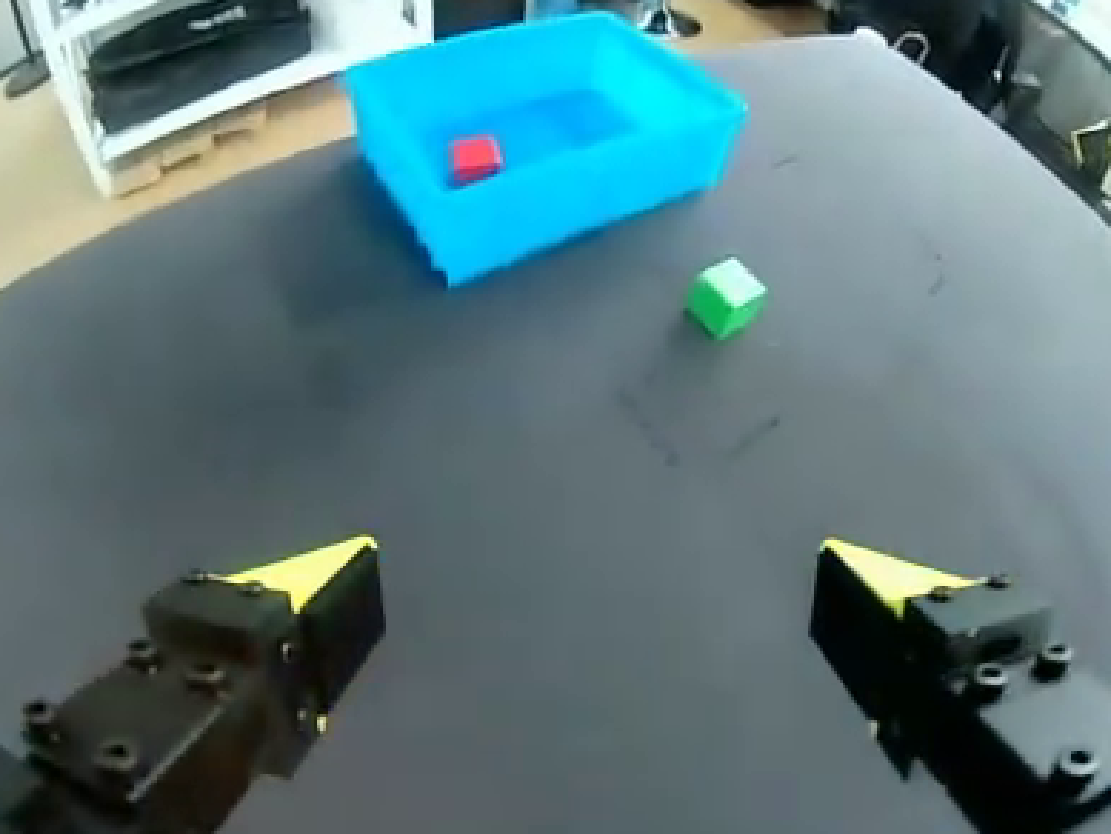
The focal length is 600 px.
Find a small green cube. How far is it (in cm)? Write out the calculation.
Pixel: (724, 301)
Opposite edges: (700, 323), (750, 272)
Size in pixels = √((750 − 700)² + (323 − 272)²) = 71 px
Actual size ≈ 4.1 cm
Distance = focal length × actual size / size in pixels = 600 × 4.1 / 71 = 34.6 cm
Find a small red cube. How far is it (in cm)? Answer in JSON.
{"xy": [475, 158], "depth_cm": 36.4}
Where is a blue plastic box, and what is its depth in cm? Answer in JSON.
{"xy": [532, 87], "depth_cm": 45.4}
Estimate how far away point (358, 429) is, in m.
0.279
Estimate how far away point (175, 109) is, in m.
1.339
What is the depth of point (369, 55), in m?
1.614
